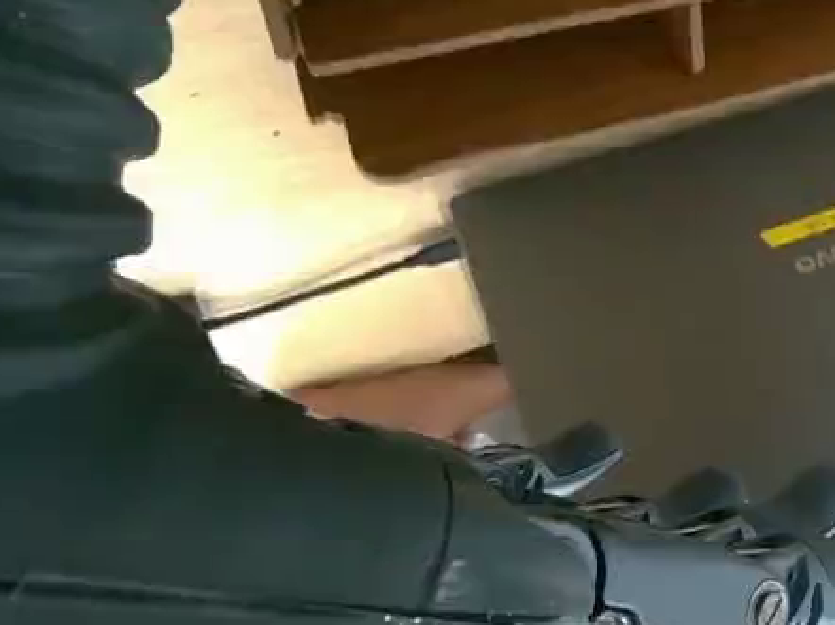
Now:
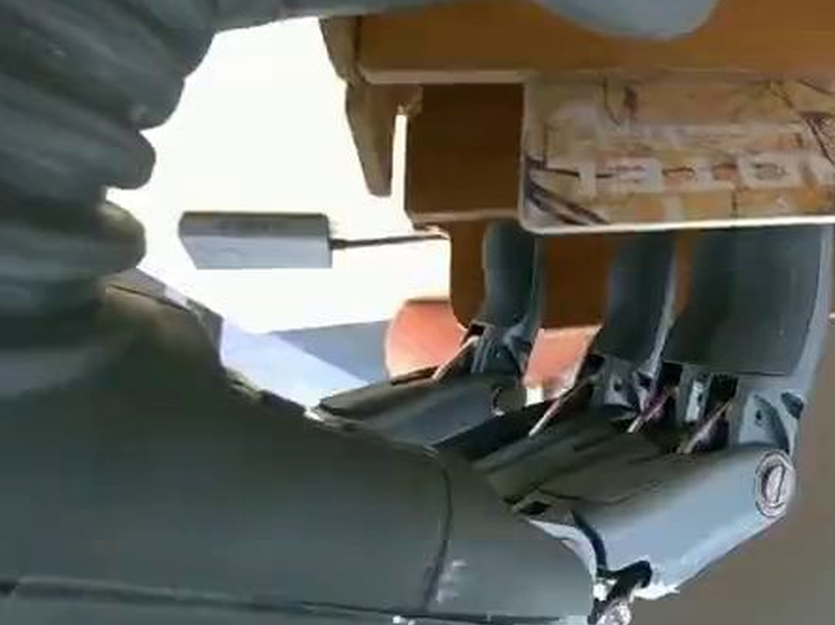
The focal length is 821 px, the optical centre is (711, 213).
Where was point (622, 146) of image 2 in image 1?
out of view
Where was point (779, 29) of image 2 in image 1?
out of view
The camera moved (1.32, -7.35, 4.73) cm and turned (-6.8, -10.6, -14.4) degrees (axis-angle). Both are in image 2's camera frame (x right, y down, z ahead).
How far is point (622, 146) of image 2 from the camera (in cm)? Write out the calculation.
Match in image 1: out of view, so can't triangulate
Depth by eye: about 12.0 cm
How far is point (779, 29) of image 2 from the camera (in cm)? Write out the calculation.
Match in image 1: out of view, so can't triangulate
Depth by eye: about 14.3 cm
